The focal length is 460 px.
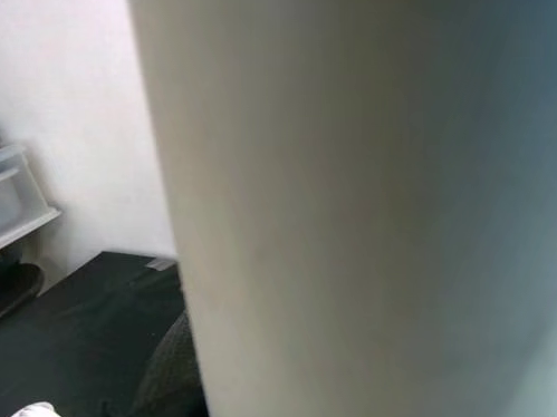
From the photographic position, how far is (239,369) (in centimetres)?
6.1

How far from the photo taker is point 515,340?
0.054m

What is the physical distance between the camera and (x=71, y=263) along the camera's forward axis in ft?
2.945

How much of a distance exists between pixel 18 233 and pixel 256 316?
83.8 centimetres

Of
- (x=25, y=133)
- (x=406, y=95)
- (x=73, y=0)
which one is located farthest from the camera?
(x=25, y=133)

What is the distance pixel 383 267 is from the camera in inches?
1.95

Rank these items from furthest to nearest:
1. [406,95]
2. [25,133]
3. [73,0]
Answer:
[25,133] → [73,0] → [406,95]

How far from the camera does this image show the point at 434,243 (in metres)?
0.048

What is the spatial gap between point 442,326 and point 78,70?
0.706 metres

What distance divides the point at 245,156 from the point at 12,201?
88.1 centimetres

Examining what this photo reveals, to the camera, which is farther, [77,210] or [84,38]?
[77,210]

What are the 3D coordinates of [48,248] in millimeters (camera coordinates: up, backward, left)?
(-77, -910, 446)

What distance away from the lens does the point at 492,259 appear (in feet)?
0.161

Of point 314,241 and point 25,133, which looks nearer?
point 314,241

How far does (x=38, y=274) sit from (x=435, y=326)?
917 millimetres

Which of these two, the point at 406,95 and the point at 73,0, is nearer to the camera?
the point at 406,95

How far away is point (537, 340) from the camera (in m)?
0.055

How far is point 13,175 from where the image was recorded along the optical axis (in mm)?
805

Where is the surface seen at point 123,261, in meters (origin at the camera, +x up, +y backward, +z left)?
(-0.090, -0.784, 0.260)

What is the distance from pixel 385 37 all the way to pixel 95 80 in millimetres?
682

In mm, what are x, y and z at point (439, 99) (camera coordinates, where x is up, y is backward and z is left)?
(11, -43, -16)

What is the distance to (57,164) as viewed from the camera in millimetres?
781

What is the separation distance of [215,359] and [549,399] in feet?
0.150
